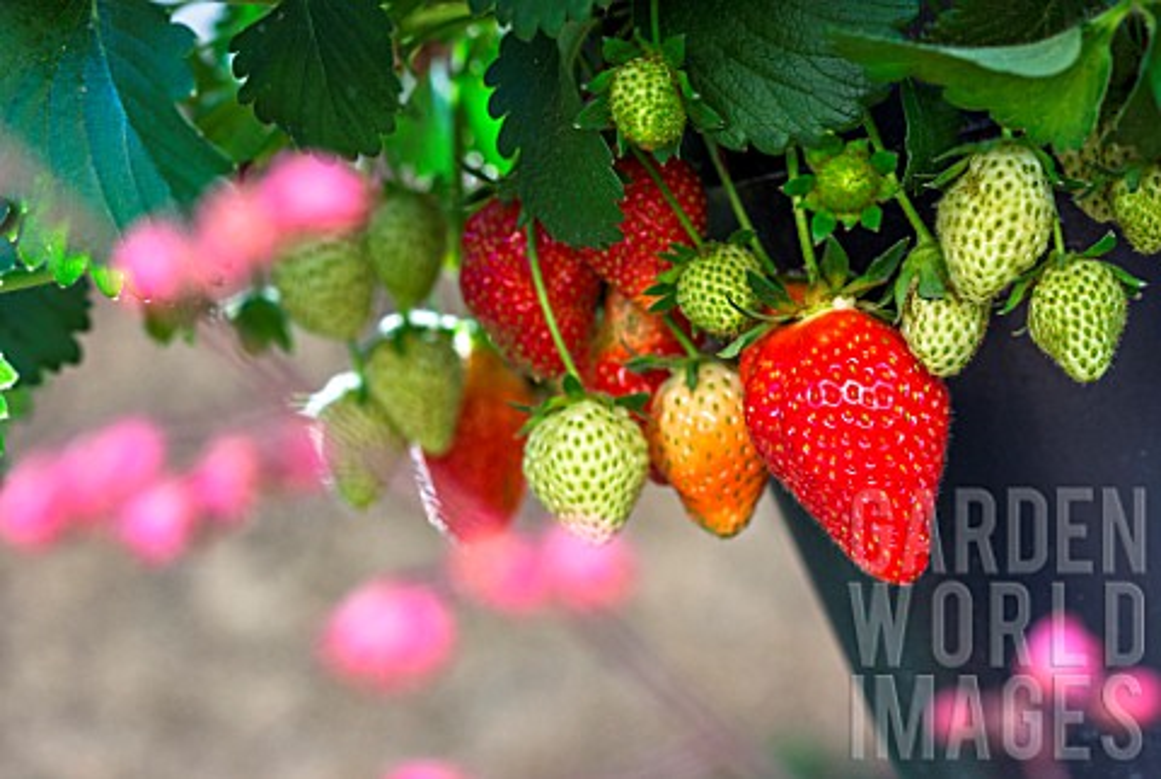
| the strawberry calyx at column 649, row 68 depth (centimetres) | 51.2 |
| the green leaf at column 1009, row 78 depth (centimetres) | 44.8 |
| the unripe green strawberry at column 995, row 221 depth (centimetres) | 48.0 |
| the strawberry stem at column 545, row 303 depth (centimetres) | 58.2 |
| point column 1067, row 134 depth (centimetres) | 45.6 |
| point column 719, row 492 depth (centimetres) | 55.4 |
